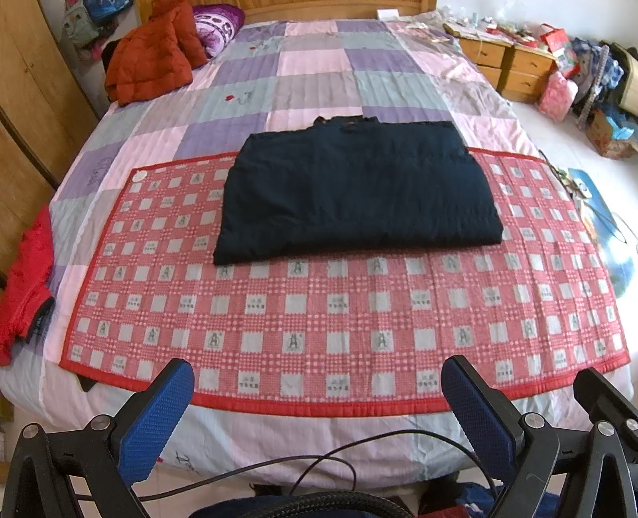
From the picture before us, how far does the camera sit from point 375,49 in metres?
0.98

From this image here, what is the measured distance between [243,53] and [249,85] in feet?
1.59

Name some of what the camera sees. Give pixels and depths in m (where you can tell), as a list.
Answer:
- patchwork quilt [311, 80]: 0.857 m
- red checked mat [319, 319]: 0.454 m
- orange-red jacket [154, 56]
- dark navy garment [355, 191]: 0.511 m
- red garment [28, 275]

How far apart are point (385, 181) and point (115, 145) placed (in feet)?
3.68

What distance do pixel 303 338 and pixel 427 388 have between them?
0.759 ft

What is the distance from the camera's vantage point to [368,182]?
51.4 cm

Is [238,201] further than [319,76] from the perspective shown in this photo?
No

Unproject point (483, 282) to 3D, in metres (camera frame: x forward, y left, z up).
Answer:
(0.435, -0.333, -0.035)

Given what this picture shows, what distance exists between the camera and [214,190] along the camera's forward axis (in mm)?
625

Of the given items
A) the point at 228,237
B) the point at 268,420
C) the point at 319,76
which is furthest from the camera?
the point at 319,76

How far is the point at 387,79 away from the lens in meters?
0.83

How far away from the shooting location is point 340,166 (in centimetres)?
53.7

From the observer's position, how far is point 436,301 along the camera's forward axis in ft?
1.43

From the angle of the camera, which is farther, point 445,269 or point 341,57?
point 341,57

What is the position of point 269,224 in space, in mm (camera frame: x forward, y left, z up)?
(518, 92, 81)

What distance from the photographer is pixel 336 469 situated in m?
0.32

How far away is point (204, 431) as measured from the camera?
1.166ft

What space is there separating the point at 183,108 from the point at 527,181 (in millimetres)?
1291
